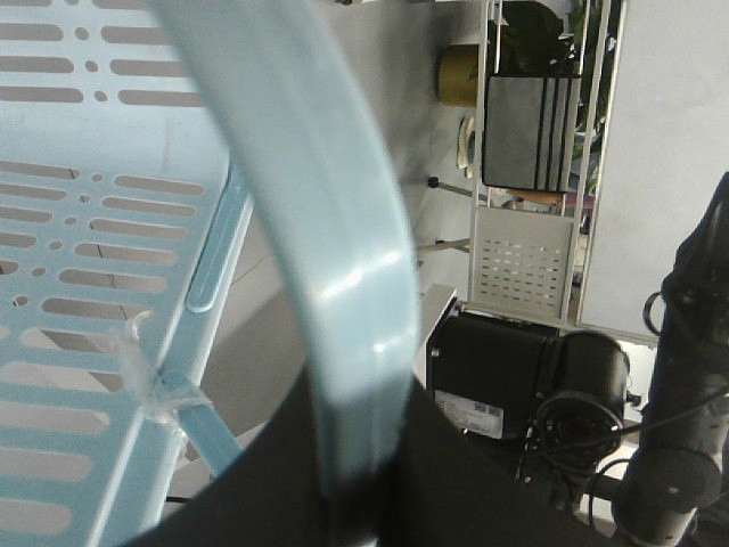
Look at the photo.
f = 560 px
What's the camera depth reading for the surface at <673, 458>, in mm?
410 mm.
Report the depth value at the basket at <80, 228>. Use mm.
290 mm.
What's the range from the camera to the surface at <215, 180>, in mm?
312 mm.
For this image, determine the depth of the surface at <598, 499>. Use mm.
457 mm.
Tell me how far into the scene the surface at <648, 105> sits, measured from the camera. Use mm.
1747 mm.
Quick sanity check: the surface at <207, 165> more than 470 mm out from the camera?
No.
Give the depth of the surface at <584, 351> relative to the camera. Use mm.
483 mm.
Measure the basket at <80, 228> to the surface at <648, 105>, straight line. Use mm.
1855 mm.
